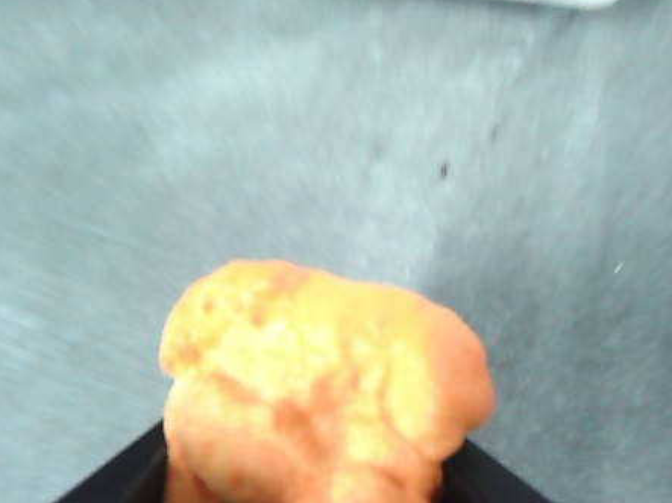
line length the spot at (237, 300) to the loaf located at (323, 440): 1.0 inches.
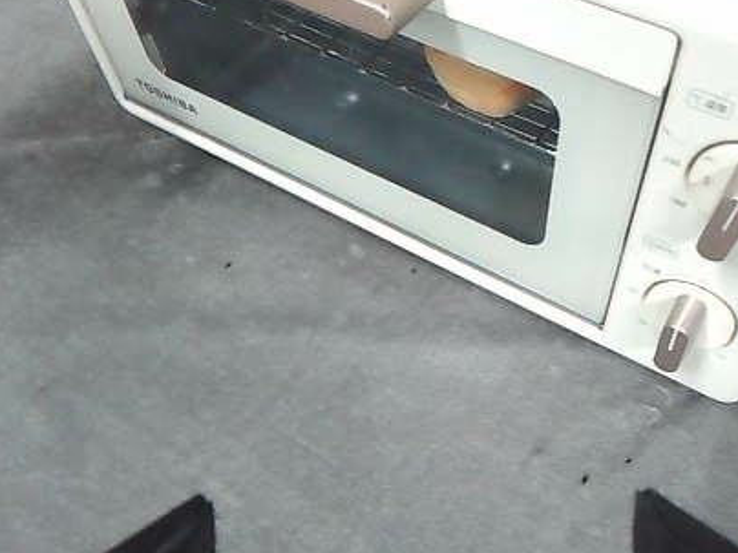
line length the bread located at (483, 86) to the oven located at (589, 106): 2.8 inches.
